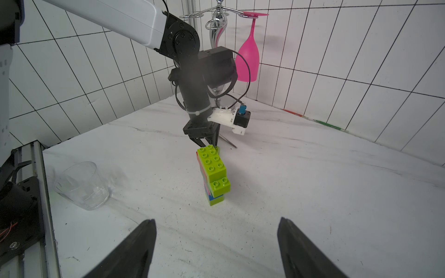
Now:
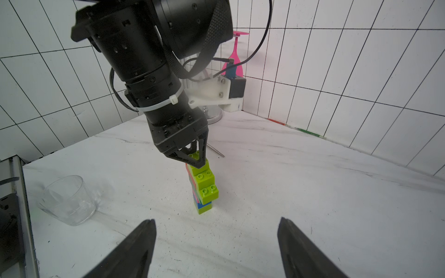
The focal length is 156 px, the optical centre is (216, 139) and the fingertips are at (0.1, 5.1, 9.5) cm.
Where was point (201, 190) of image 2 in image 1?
[212, 183]
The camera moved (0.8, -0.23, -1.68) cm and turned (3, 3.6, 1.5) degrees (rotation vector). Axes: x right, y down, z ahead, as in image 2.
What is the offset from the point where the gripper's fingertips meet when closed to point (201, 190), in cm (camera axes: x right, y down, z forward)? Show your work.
Match in image 1: (212, 183)
Lens distortion: small
Without the rotation = (212, 183) rotated by (-3, -3.6, -1.5) degrees = (203, 192)
Parallax in x = 203 - 201 = 2 px, too small to triangulate
Depth ≈ 27.1 cm
Right of the camera ≈ -2.6 cm
Down from the camera ≈ 8.4 cm
From the fingertips = (right, down, depth) - fingertips = (-2.6, 8.4, 27.1) - (0.1, 5.1, 9.5) = (-2.7, 3.3, 17.6) cm
Between the fingers? no
